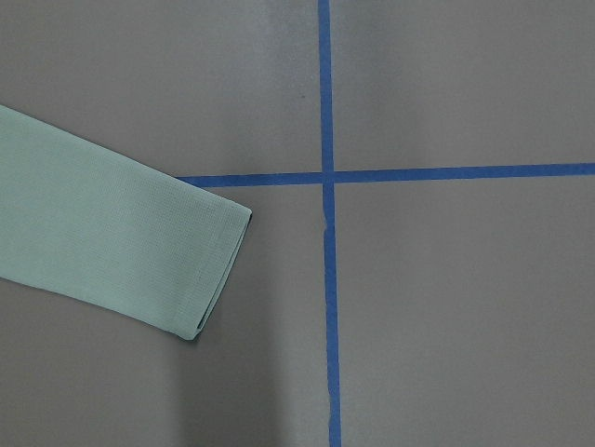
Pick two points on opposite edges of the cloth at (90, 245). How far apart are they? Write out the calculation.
Real size ≈ 13.0 cm
Edges: (70, 296), (127, 159)
Apparent size = √((127 − 70)² + (296 − 159)²) = 148 px
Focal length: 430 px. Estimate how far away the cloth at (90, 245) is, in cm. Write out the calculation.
Distance = focal length × real size / apparent size = 430 × 13.0 / 148 = 37.8 cm
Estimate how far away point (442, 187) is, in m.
0.37
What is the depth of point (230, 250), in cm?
37.2
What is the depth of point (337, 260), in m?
0.37
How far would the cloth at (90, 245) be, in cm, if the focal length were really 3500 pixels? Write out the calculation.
Distance = focal length × real size / apparent size = 3500 × 13.0 / 148 = 307.4 cm
